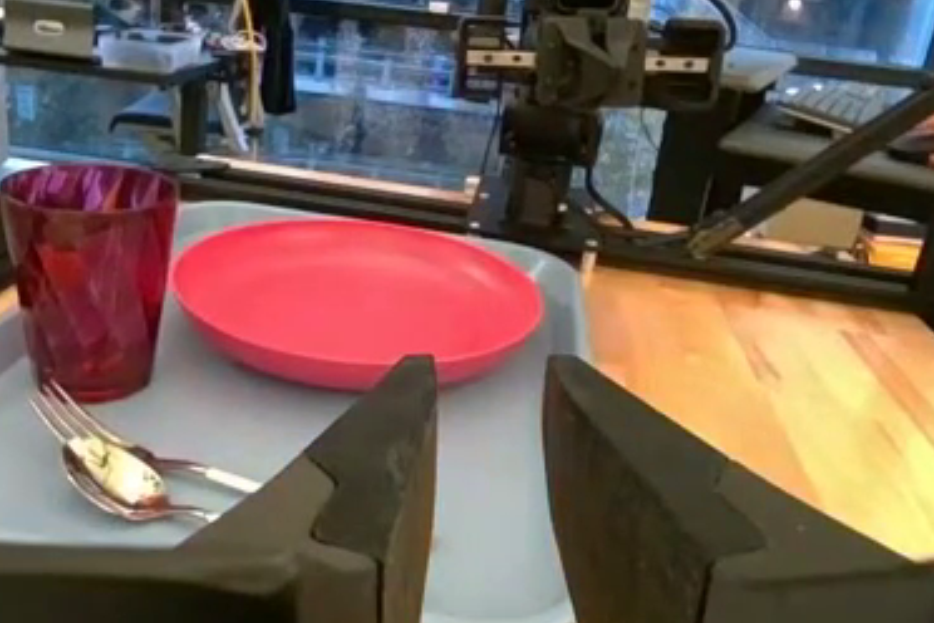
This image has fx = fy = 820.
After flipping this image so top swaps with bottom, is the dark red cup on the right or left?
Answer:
left
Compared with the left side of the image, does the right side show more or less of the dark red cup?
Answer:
less
